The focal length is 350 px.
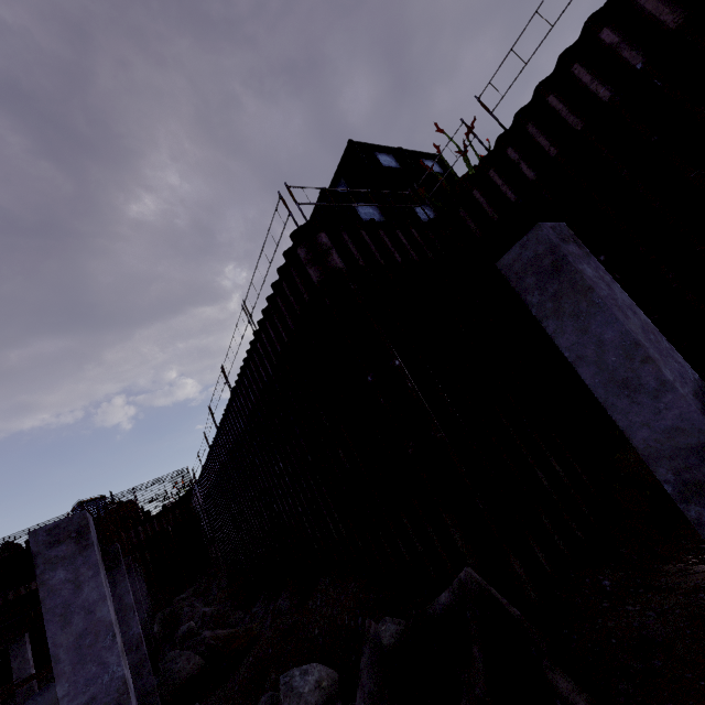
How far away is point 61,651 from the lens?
4.11 meters

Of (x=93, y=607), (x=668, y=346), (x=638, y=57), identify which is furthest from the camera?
(x=638, y=57)

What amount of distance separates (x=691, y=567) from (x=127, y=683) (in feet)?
24.0

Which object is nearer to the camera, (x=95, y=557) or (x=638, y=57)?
(x=95, y=557)

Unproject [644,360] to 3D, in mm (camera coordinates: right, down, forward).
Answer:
(2611, 74, 3146)

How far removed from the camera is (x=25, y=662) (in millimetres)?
16578

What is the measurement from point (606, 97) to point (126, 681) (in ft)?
35.1

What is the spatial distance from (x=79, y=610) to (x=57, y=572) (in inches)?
21.6

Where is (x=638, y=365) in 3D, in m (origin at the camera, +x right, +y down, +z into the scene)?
(2.59, 0.11, 3.19)

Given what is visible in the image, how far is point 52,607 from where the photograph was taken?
4254 mm

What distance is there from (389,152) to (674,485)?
13013 millimetres

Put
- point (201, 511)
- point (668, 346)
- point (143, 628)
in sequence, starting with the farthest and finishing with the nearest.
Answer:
1. point (201, 511)
2. point (143, 628)
3. point (668, 346)

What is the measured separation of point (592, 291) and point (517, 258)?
817 mm

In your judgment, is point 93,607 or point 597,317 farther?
point 93,607

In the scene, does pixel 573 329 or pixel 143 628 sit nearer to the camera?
pixel 573 329

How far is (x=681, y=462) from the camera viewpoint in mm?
3104

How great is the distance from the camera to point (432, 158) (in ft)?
47.1

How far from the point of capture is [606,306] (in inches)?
129

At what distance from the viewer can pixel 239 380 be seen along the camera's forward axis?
1130 cm

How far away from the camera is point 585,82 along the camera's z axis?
593 cm

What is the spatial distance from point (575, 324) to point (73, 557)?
21.7 feet

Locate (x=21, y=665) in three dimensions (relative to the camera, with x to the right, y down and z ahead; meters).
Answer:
(-15.47, 14.64, 16.47)

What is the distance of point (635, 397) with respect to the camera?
10.7 feet
